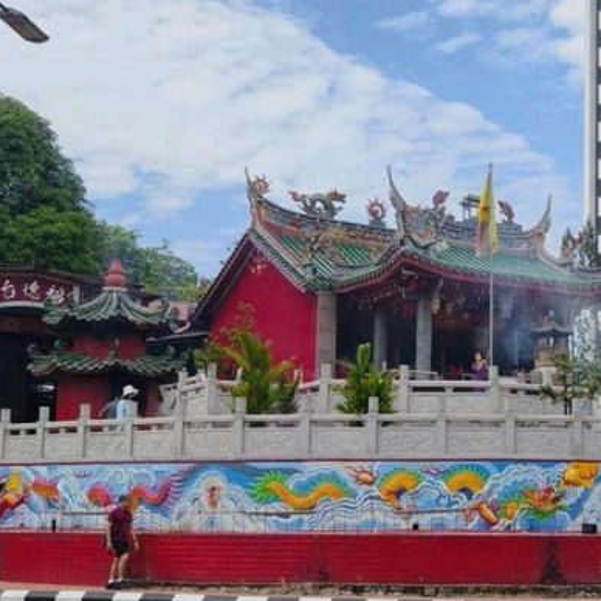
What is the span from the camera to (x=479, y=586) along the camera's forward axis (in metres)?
21.2

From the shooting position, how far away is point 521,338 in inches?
1413

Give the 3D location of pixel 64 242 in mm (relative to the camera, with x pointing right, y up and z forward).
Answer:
(-7689, 1892, 42129)

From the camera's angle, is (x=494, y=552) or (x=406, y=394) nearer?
(x=494, y=552)

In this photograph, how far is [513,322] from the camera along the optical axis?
1399 inches

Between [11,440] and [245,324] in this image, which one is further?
[245,324]

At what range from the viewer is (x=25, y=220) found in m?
42.0

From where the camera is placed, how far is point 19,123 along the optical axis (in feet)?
145

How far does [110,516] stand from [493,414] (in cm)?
702

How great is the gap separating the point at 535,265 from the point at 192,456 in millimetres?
15370

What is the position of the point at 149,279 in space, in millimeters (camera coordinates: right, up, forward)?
(-8385, 1160, 72028)

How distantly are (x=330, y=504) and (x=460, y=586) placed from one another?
8.55ft

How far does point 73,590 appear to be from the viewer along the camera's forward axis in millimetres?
21638

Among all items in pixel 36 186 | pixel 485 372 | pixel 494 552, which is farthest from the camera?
pixel 36 186

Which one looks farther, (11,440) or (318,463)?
(11,440)

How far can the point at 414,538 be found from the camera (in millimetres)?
21324

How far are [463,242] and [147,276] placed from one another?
37.9 m

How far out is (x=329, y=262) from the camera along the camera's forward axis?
34.2m

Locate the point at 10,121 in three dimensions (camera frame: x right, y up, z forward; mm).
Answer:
(-9879, 6089, 43970)

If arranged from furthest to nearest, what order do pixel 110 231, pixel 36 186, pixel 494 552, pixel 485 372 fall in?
pixel 110 231, pixel 36 186, pixel 485 372, pixel 494 552

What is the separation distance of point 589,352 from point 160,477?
24.2 meters

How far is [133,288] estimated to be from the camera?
1489 inches

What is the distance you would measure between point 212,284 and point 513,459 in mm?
16517
